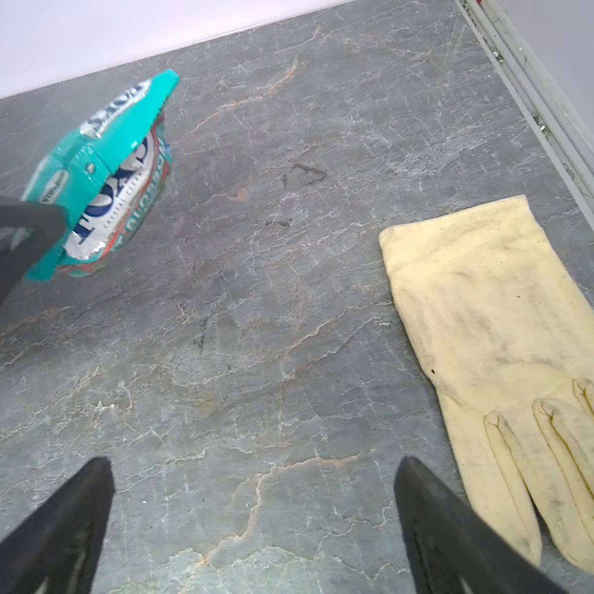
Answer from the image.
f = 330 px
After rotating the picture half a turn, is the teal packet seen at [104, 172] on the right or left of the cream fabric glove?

Right.

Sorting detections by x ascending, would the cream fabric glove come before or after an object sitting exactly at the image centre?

After.

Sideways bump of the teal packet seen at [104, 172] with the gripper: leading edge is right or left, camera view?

Left.

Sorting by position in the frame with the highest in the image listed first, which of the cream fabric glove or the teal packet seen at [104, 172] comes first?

The teal packet.

